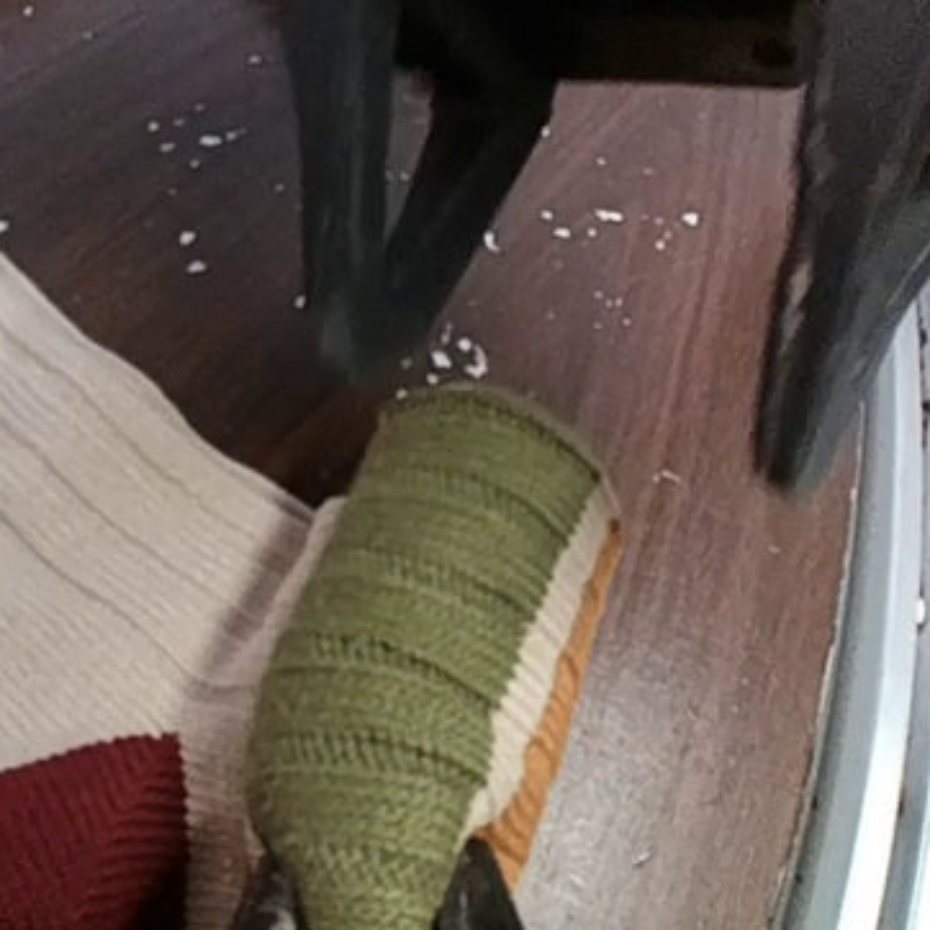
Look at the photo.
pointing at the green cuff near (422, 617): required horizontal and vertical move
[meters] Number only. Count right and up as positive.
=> [0.00, 0.03]
